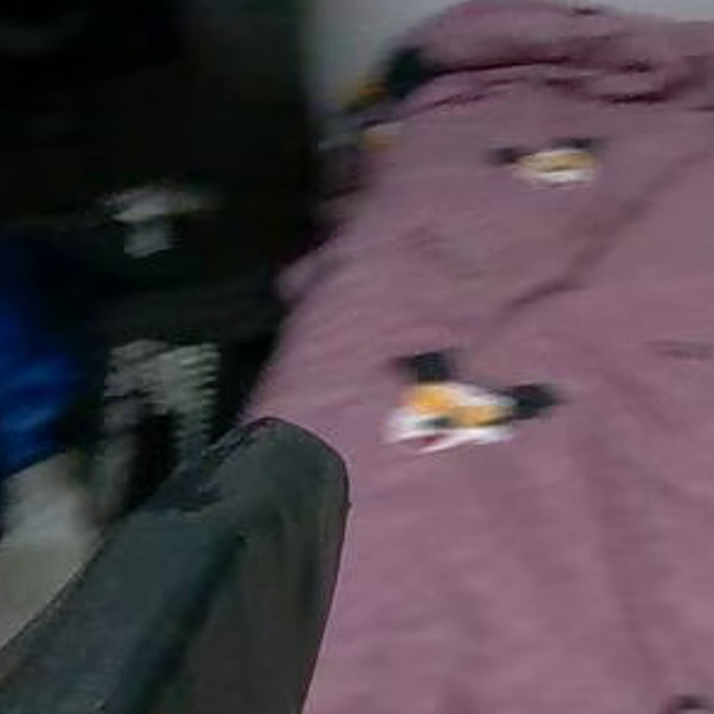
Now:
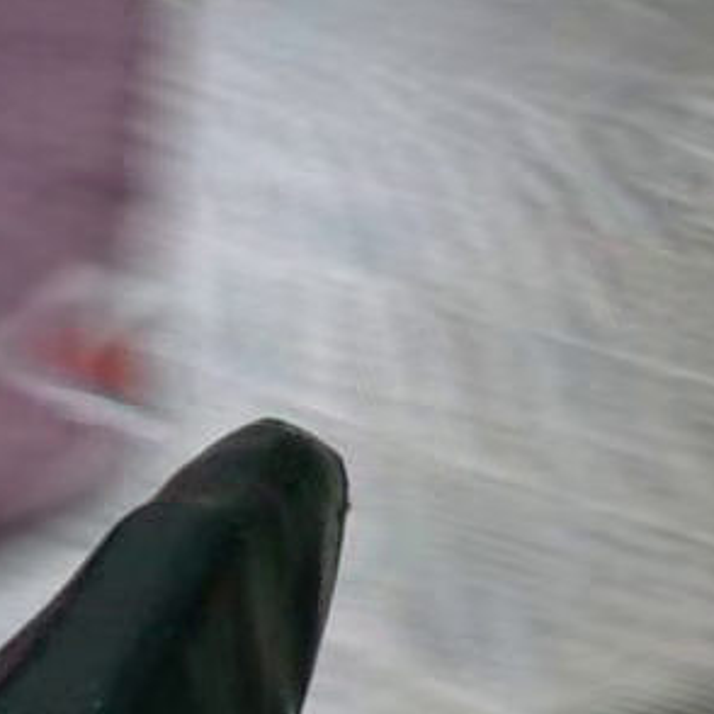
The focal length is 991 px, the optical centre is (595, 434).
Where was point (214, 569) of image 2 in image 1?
on the gripper
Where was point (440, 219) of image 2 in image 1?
out of view
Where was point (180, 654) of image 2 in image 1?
on the gripper
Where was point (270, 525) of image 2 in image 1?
on the gripper
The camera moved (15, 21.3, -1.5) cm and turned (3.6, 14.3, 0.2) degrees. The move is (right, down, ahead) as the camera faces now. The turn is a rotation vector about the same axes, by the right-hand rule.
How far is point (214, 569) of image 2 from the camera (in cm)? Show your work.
Same point in image 1: it moves with the camera, so can't triangulate
Depth: about 7.0 cm
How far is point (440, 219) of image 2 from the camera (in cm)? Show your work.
Same point in image 1: out of view, so can't triangulate
Depth: about 48.1 cm
